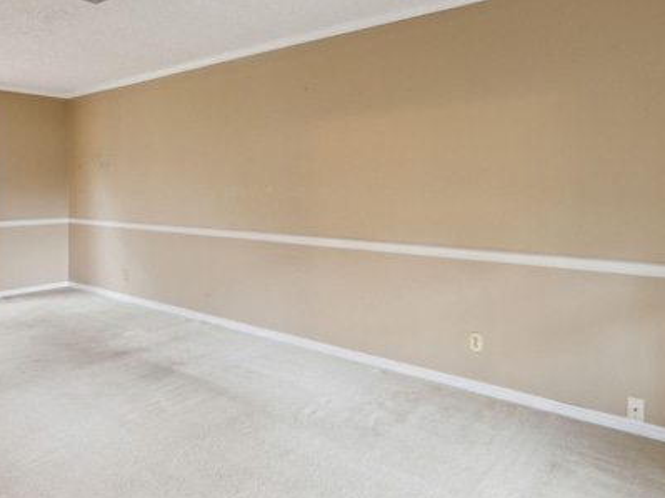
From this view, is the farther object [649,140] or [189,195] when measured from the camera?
[189,195]

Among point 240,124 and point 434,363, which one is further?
point 240,124

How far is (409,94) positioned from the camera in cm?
350

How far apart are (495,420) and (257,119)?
2988 millimetres

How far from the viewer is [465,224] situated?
337 centimetres

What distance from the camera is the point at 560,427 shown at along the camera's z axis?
300cm

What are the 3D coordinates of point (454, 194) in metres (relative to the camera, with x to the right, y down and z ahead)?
(0.80, -0.38, 3.39)

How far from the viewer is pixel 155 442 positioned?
2597 mm

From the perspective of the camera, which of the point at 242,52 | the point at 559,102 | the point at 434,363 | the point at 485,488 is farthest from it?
the point at 242,52

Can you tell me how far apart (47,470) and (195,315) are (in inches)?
106

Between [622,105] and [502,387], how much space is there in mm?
1815

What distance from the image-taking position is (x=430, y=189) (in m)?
3.47

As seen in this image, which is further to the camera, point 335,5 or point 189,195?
point 189,195

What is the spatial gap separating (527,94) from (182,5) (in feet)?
7.66

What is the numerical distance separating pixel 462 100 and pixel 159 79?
336 centimetres

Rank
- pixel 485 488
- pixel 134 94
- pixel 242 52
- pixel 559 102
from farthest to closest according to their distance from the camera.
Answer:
pixel 134 94
pixel 242 52
pixel 559 102
pixel 485 488

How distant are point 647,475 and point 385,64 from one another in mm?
2852

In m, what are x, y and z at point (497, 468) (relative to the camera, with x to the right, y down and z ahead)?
(0.78, 1.06, 2.55)

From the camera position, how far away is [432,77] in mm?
3396

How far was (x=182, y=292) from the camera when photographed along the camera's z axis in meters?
5.05

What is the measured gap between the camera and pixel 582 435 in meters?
2.92

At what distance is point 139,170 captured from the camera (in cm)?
532

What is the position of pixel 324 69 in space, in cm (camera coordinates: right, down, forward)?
(-8, -146, 387)
